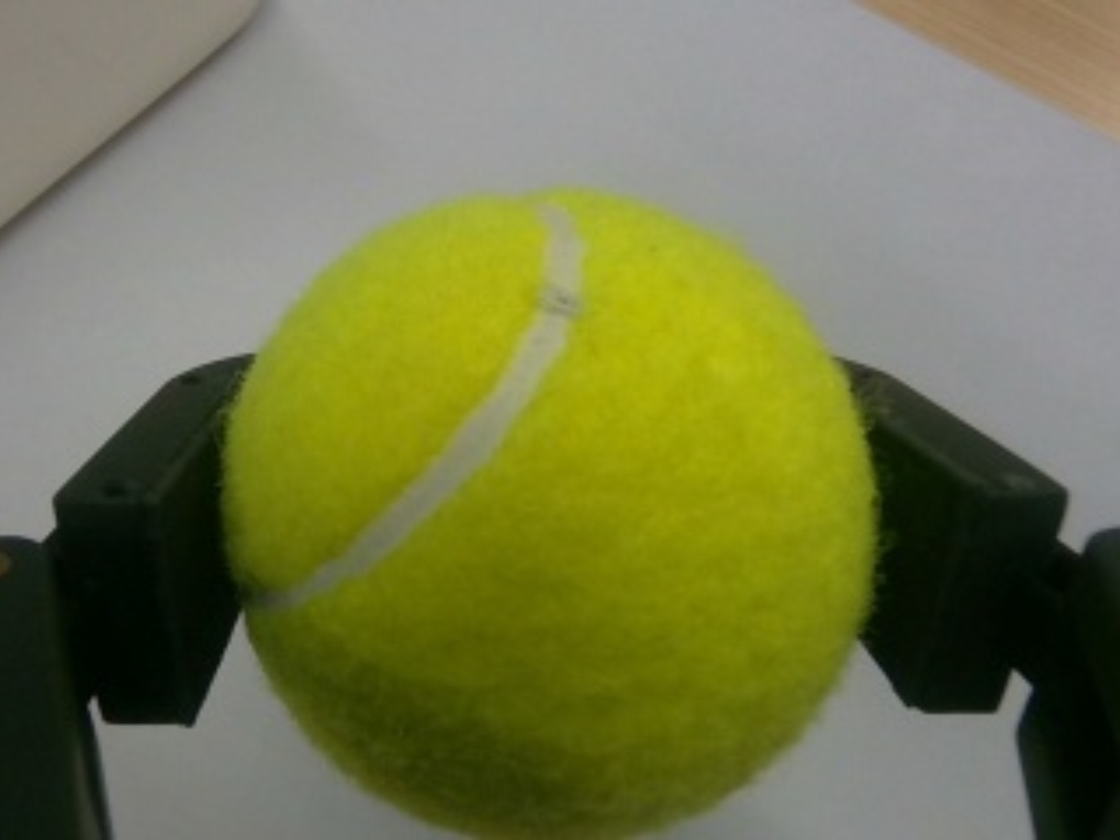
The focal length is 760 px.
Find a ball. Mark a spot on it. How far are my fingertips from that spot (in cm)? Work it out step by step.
Where the fingertips would meet: pixel (527, 463), depth: about 11.2 cm
Ball: pixel (547, 488), depth: about 6.2 cm
Forward = object depth - fingertip depth = 6.2 - 11.2 = -5.0 cm
Right of the fingertips: about -0.2 cm
Down from the fingertips: about -0.1 cm
Distance = sqrt(forward^2 + right^2 + down^2) = sqrt((-5.0)^2 + (-0.2)^2 + (-0.1)^2) = 5.0 cm
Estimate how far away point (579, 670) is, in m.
0.062
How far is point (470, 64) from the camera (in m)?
0.279
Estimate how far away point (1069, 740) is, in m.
0.065
